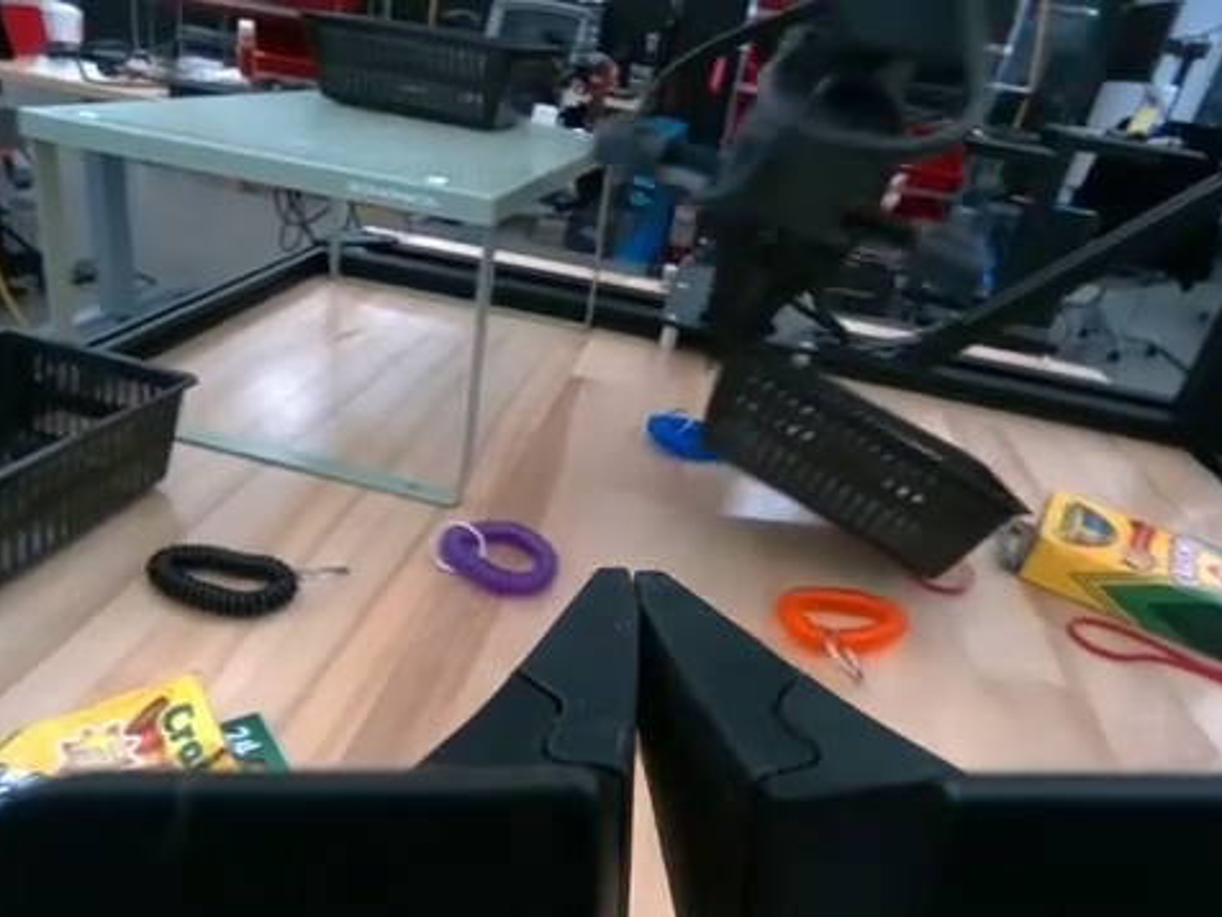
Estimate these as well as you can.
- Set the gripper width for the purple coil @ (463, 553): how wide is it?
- 53 millimetres.
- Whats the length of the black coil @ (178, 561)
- 61 millimetres.
